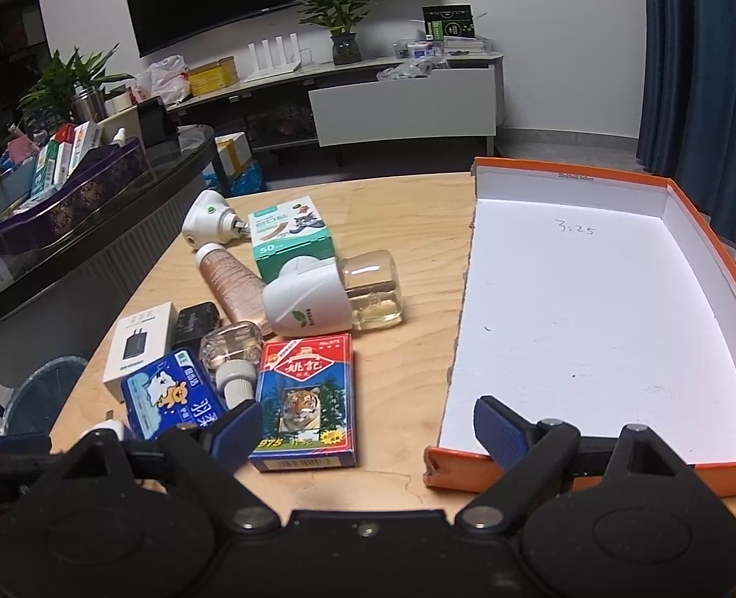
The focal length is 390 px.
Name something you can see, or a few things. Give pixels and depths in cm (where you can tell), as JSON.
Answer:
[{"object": "orange tray box", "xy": [566, 172], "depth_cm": 36.1}, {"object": "tiger card pack", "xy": [305, 403], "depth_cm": 21.5}, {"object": "clear bottle", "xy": [232, 343]}, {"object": "small black box", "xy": [197, 322], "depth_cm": 28.4}]

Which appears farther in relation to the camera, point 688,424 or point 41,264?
point 41,264

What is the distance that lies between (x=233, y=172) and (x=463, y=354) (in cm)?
126.6

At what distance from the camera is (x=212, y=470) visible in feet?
0.223

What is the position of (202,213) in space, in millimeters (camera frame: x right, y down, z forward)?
(-178, -94, 391)

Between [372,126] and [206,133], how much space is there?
670mm

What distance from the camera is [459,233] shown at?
1.199ft

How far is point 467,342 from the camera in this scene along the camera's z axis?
25.6 centimetres

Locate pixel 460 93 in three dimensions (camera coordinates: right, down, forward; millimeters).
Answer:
(291, -653, 1101)

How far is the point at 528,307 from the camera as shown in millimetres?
273

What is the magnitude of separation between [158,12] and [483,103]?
153.3cm

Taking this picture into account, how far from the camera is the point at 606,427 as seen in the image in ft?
0.618

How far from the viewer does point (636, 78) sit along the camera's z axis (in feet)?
4.074

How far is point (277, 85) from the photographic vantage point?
1282mm

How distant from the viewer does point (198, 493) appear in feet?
0.201

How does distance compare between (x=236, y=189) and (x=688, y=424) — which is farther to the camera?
(x=236, y=189)

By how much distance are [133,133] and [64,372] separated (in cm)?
44.4
